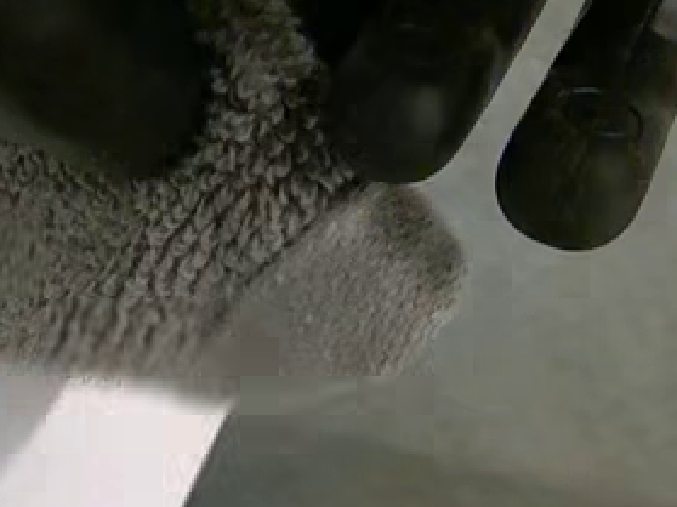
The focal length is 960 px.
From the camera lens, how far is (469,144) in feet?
2.223

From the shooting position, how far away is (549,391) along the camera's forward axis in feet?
2.575

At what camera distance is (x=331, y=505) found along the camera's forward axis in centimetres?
92.0

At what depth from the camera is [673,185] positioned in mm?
663

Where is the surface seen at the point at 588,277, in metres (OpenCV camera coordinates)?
(0.183, 0.018, 0.718)

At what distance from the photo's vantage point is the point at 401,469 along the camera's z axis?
87.1 centimetres

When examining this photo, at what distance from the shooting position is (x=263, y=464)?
91.2 cm

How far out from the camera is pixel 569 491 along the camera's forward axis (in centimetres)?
83.9

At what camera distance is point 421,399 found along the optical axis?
32.33 inches

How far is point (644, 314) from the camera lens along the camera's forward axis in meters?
0.725

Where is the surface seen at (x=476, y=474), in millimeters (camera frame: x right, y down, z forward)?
(121, 195, 854)
